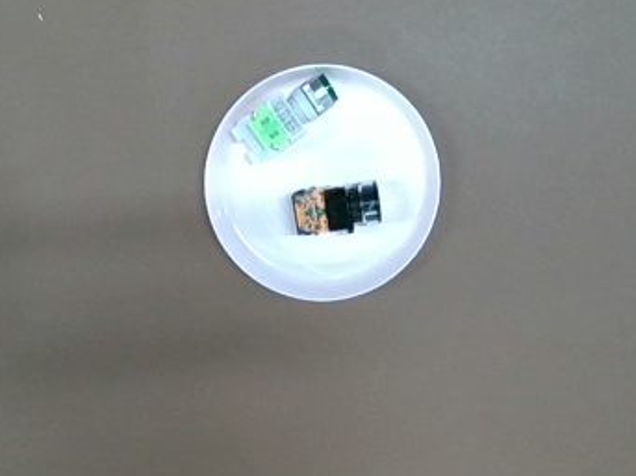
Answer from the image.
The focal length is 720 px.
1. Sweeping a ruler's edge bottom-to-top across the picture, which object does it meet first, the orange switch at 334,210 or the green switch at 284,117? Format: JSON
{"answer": "the orange switch"}
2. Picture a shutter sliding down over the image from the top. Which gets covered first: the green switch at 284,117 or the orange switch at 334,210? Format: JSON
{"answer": "the green switch"}
